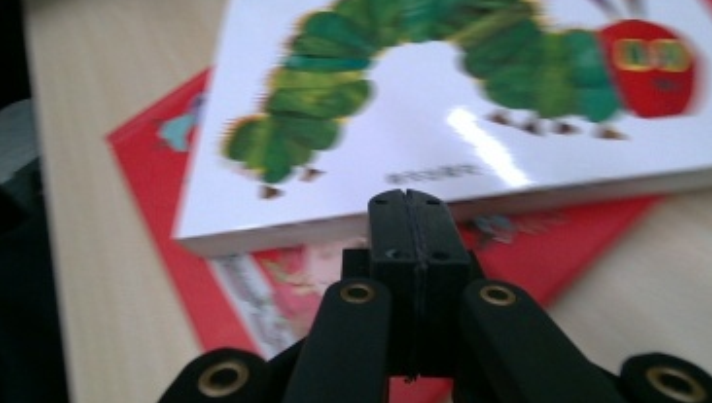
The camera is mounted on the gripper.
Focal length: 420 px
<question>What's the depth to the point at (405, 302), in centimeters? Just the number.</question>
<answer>7.1</answer>
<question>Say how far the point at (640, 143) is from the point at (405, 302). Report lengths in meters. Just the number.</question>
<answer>0.091</answer>
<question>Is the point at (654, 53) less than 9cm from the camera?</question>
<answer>No</answer>
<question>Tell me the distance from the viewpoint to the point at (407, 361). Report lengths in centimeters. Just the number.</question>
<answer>7.4</answer>
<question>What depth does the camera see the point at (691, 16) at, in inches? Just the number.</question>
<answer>5.3</answer>
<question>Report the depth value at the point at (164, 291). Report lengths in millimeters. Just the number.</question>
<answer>154</answer>
